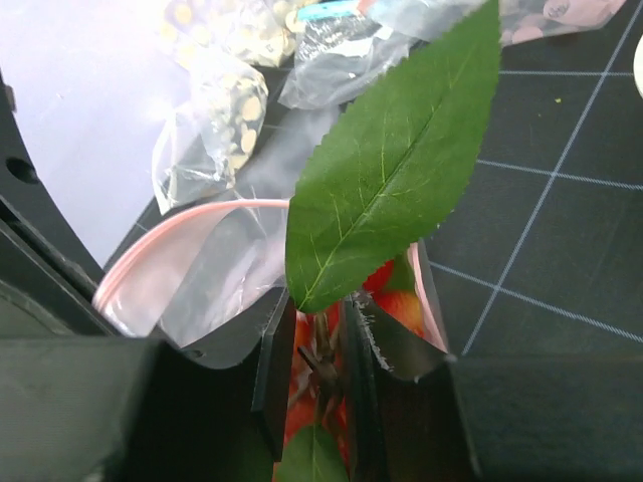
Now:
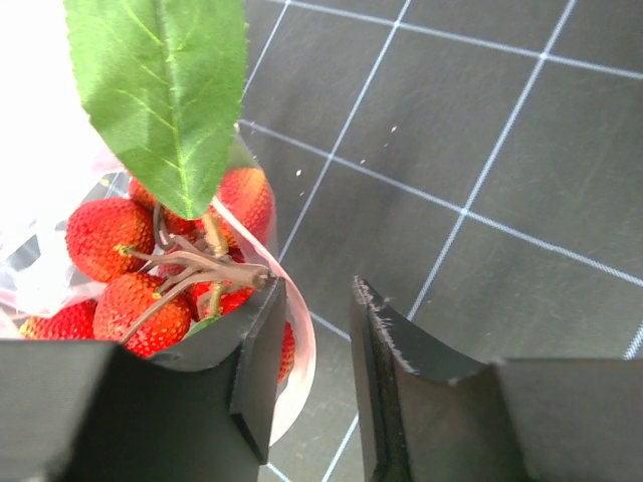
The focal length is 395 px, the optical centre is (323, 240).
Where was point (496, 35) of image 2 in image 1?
[517, 160]
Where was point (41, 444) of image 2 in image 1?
on the gripper
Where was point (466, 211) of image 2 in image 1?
[499, 287]
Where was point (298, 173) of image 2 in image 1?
hidden
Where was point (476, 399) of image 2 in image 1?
on the gripper
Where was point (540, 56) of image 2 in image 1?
[551, 174]
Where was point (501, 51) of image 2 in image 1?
[521, 171]
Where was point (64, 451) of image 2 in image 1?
on the gripper
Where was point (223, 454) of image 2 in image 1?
on the gripper
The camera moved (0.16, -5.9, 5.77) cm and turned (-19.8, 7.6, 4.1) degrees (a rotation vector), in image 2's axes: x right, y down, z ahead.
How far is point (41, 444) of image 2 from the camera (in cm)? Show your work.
Match in image 1: it moves with the camera, so can't triangulate
Estimated depth ≈ 2.9 cm
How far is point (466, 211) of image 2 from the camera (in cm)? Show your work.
Match in image 1: (499, 287)
Lens distortion: small
Without the rotation = (499, 287) rotated by (19.8, -7.6, -4.1) degrees = (440, 139)
Shift in y = 139 - 211 = -72 px
Pixels from centre = 139 - 240 = -101 px
Depth = (focal length × move down - pixels from centre × move ahead) / shift = (395 × (-5.9) - (-101) × 5.77) / (-72) = (-2330.5 - (-582.77)) / (-72) = -1747.73 / (-72) = 24.3 cm
